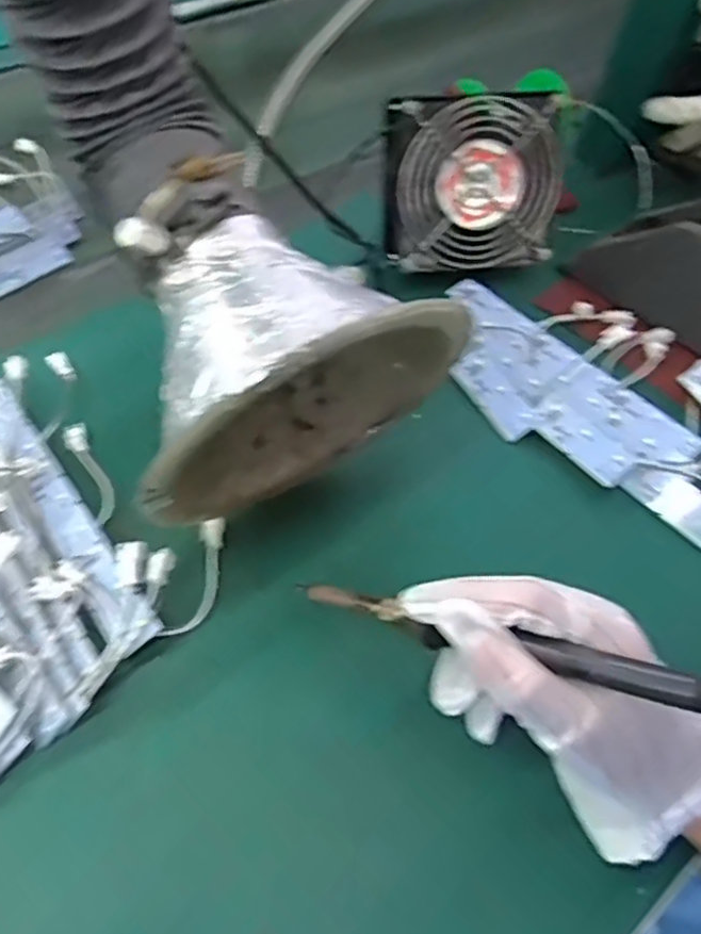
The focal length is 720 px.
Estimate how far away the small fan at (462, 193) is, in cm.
52.5
